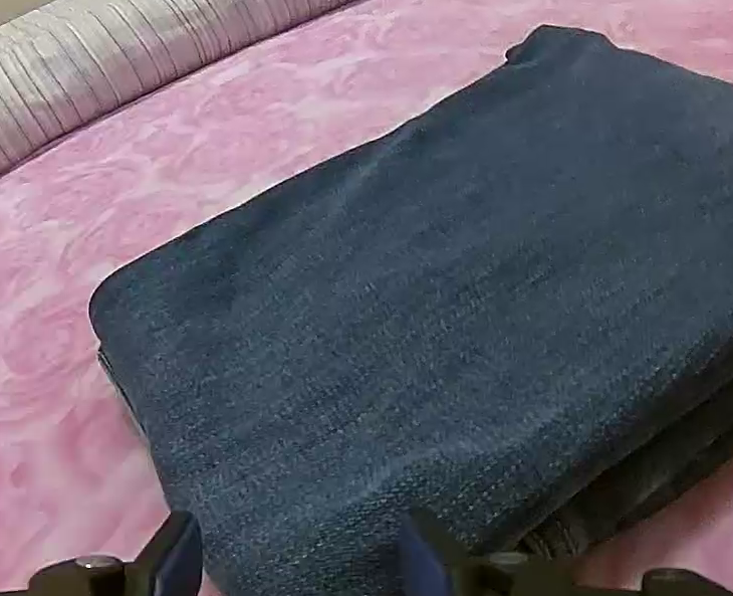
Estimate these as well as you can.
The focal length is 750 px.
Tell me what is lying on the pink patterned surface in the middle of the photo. A folded dark blue cloth
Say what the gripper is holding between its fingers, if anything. Nothing
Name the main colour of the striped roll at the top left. Off-white
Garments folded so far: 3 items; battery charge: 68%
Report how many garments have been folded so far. 3 items
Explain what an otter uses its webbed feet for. An otter uses its webbed feet to help it swim.
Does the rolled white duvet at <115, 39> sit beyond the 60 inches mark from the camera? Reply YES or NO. NO.
